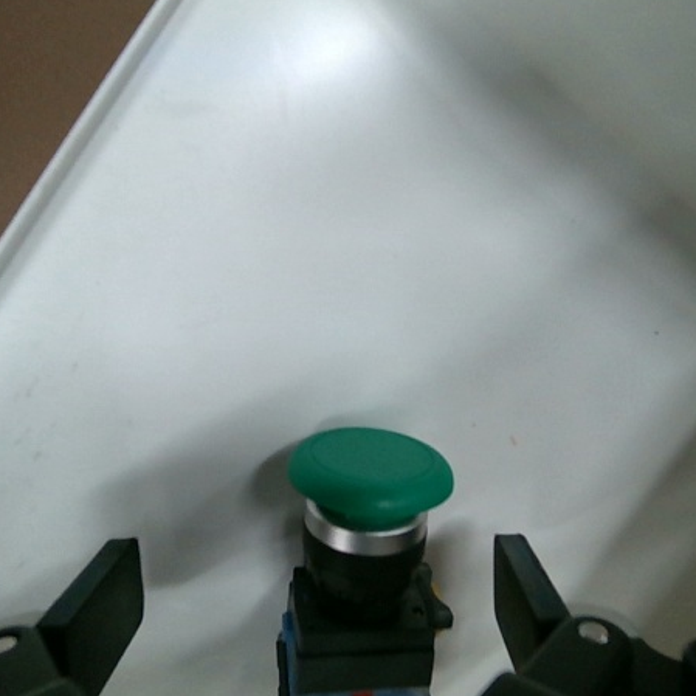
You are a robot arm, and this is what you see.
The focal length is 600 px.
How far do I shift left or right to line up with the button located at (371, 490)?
right by 0.014 metres
